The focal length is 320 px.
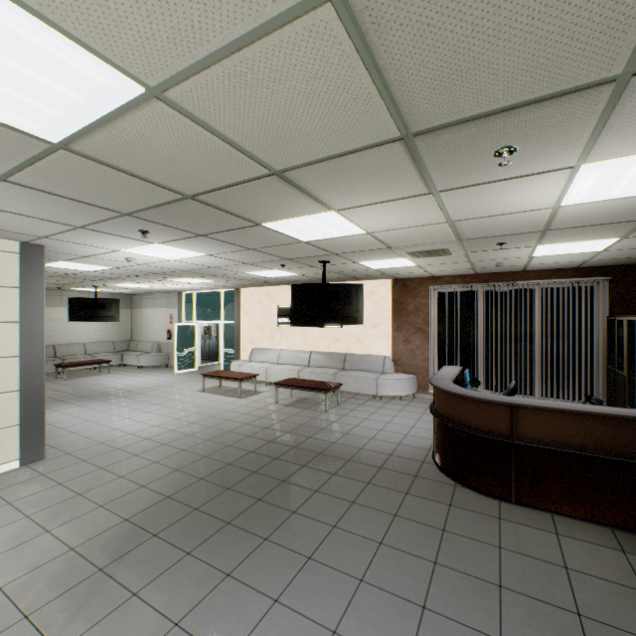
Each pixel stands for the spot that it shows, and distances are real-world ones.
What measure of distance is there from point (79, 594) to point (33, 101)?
11.2 ft

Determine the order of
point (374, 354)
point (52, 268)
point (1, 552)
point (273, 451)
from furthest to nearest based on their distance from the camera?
1. point (374, 354)
2. point (52, 268)
3. point (273, 451)
4. point (1, 552)

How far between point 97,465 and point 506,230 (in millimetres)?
6556

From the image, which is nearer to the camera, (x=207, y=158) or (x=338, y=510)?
(x=207, y=158)

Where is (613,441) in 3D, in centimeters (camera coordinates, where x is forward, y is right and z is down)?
(326, 303, 127)

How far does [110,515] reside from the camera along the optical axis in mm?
3504

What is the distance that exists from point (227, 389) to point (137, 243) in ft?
19.4

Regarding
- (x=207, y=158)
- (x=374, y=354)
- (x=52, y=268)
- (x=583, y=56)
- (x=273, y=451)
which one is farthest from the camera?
(x=374, y=354)

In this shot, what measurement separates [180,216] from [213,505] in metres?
3.31

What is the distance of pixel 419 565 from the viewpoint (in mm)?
2789

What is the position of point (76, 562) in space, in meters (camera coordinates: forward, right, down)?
(2.82, -2.15, 2.17)

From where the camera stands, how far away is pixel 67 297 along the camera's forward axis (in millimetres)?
13148

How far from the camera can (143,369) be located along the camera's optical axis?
44.3 feet

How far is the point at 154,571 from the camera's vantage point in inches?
107

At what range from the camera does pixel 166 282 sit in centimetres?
1007

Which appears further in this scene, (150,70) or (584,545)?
(584,545)

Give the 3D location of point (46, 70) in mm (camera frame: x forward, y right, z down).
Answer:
(1433, -1224, -1117)

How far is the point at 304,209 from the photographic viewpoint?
3266mm

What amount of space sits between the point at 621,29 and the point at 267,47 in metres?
1.38

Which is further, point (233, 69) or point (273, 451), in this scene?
point (273, 451)

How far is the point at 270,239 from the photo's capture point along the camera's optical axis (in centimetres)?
455

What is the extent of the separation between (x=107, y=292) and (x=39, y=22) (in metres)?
15.2

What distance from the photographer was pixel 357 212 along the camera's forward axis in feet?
11.0
